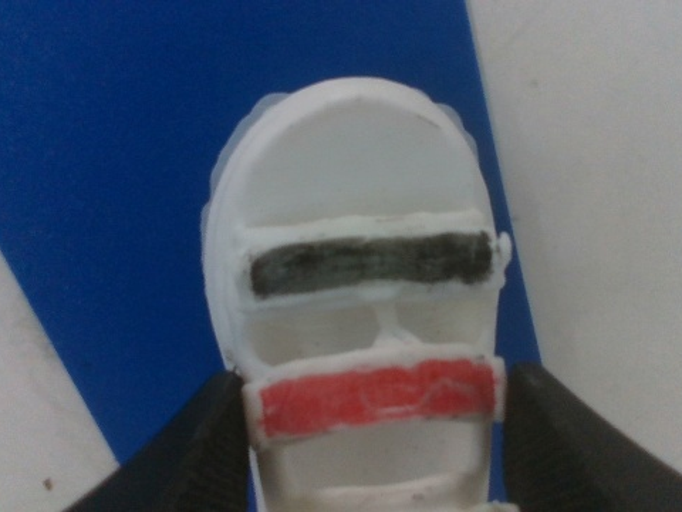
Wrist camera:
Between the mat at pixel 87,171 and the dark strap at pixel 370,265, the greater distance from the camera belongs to the mat.
